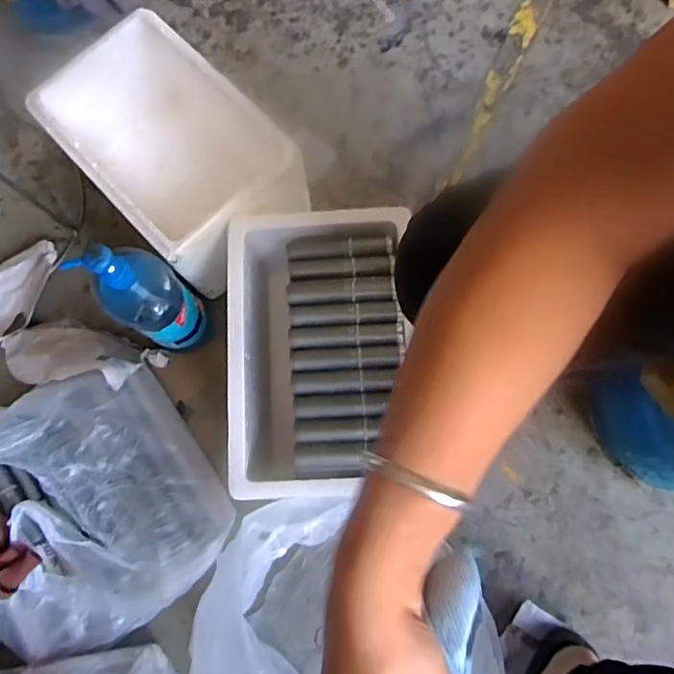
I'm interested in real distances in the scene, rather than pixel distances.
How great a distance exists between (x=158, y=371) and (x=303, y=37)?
610mm

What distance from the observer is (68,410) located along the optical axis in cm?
71.5

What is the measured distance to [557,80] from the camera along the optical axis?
894 millimetres

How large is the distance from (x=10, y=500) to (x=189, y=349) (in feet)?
0.96

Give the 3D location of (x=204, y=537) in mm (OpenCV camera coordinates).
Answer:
(-164, 246, 688)

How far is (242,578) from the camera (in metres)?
0.60

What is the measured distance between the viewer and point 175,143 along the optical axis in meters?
0.86

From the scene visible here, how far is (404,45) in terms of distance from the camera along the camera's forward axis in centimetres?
93.1

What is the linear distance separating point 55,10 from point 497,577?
3.547 feet

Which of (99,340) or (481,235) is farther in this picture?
(99,340)

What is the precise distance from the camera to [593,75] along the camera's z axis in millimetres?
890

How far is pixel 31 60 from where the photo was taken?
957mm

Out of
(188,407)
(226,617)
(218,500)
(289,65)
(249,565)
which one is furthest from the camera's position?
(289,65)

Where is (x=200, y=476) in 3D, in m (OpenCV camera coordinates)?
(-0.174, 0.177, 0.709)

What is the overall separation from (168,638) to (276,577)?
0.15 meters

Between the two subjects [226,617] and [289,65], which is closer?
[226,617]

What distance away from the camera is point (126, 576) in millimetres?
688

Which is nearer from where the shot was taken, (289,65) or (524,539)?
(524,539)

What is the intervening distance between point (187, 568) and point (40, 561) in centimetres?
18.2

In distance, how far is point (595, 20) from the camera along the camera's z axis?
912 mm

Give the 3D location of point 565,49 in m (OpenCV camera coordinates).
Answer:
(0.371, -0.466, 0.906)

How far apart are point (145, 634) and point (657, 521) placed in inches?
26.18

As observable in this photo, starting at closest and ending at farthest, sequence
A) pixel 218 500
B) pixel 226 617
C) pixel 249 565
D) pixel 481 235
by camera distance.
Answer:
pixel 481 235 < pixel 226 617 < pixel 249 565 < pixel 218 500
